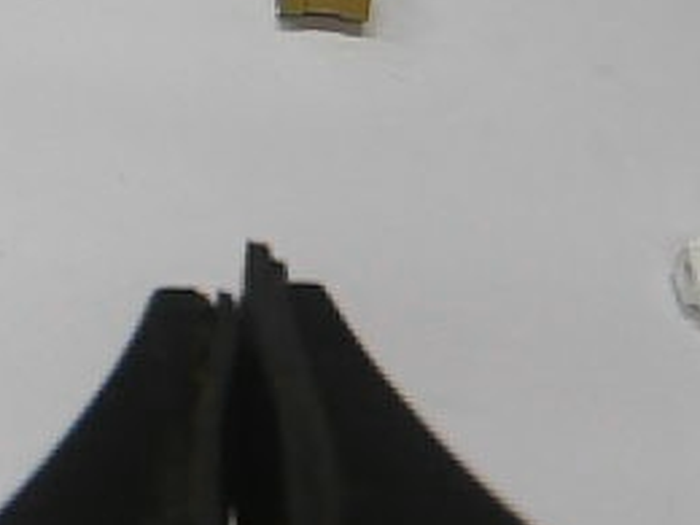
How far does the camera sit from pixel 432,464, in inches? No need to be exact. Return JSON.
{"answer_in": 4}
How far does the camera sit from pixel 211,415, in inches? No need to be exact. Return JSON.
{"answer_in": 4}
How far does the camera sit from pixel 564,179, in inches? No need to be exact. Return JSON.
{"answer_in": 18}
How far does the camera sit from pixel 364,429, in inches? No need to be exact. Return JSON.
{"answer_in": 4}
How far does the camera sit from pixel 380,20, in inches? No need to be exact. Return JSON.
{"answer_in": 20}
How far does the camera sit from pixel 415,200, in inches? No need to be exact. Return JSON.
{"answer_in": 17}
